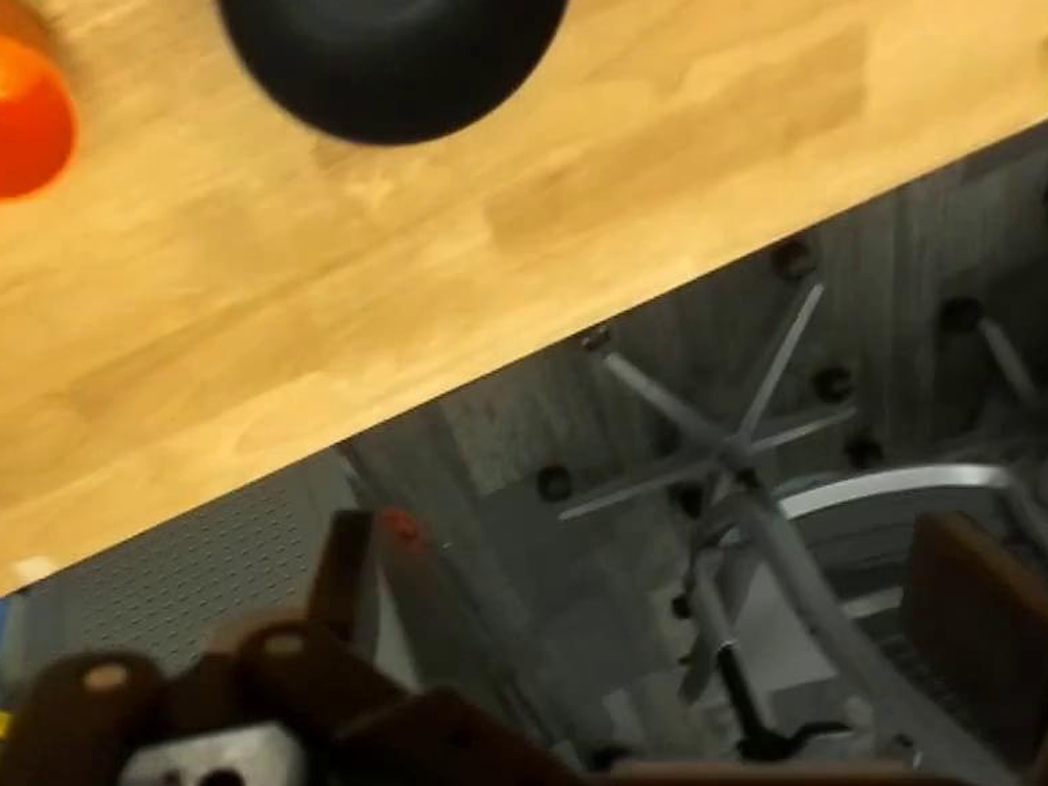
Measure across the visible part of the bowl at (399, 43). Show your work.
Real size ≈ 15.3 cm
Edges: (234, 47), (547, 47)
Apparent size = 547 − 234 = 313 px
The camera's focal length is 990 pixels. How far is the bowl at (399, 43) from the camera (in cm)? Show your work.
Depth = focal length × real size ÷ apparent size = 990 × 15.3 ÷ 313 = 48.4 cm
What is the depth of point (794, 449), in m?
2.113
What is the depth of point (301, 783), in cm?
11.5
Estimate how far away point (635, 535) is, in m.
2.150
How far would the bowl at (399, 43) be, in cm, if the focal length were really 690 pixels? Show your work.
Depth = focal length × real size ÷ apparent size = 690 × 15.3 ÷ 313 = 33.7 cm
